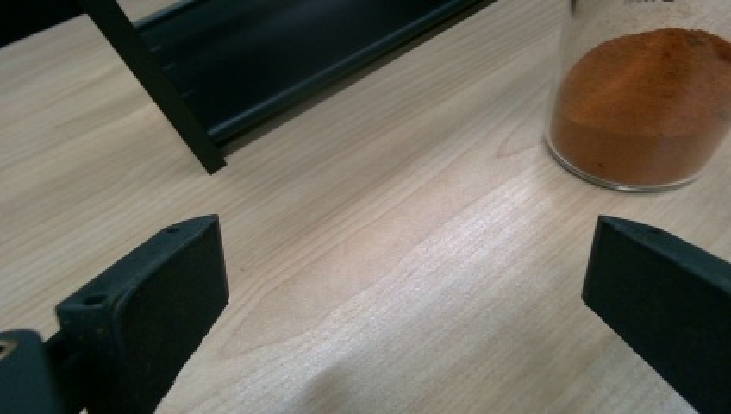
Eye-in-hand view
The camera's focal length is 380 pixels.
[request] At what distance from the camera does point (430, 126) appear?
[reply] 7.3 inches
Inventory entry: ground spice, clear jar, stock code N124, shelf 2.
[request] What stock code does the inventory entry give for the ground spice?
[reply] The stock code given is N124.
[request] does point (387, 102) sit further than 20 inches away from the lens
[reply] no
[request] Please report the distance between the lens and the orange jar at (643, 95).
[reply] 4.5 inches
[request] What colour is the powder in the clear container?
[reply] The powder is reddish-brown.
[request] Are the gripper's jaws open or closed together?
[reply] The jaws are open, with a wide gap between them.
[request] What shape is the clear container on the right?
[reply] Round, like a cylinder
